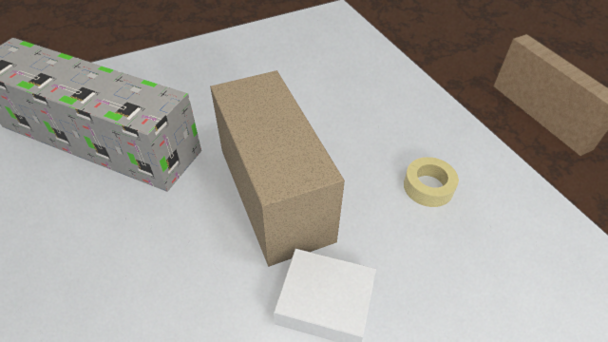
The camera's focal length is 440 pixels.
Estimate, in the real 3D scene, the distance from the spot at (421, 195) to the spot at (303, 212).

5.7 inches

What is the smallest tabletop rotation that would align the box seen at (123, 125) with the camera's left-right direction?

24 deg

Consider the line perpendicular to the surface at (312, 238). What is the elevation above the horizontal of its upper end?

0 deg

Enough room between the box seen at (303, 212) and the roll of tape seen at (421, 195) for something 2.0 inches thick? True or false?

true

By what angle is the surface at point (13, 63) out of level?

0 deg

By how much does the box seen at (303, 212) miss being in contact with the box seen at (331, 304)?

0.2 inches

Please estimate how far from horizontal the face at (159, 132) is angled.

90 deg

